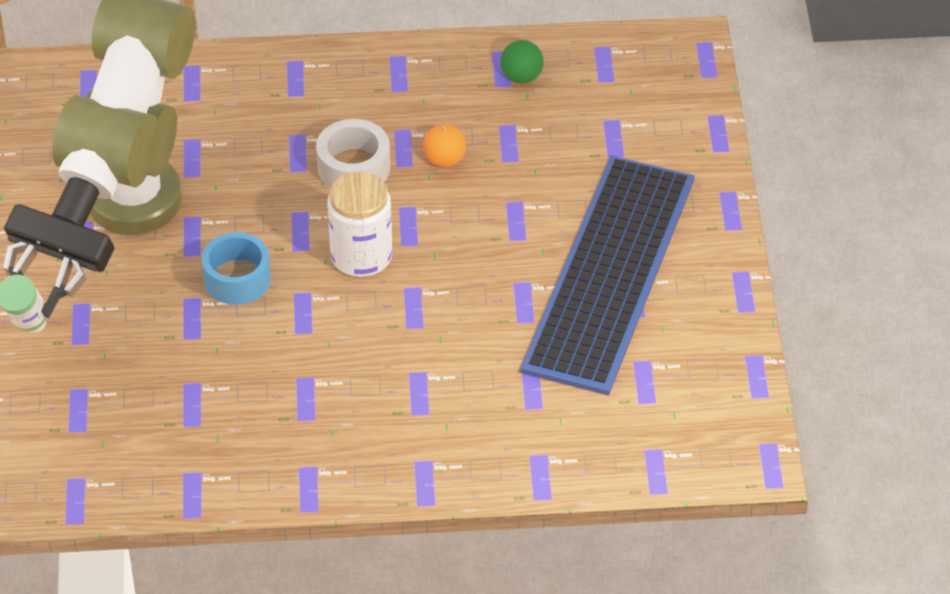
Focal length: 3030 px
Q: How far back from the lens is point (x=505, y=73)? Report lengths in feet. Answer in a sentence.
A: From the viewpoint of this photo, point (x=505, y=73) is 15.1 ft away.
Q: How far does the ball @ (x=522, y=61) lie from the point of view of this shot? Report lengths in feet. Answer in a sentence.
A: The estimated depth of the ball @ (x=522, y=61) from the camera is 15.0 ft.
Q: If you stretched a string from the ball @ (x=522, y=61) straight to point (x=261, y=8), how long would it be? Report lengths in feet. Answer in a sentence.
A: The actual distance between the ball @ (x=522, y=61) and point (x=261, y=8) is close to 4.8 ft.
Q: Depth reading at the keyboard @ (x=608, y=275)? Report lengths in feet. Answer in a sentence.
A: The picture puts the keyboard @ (x=608, y=275) at a depth of 14.3 ft.
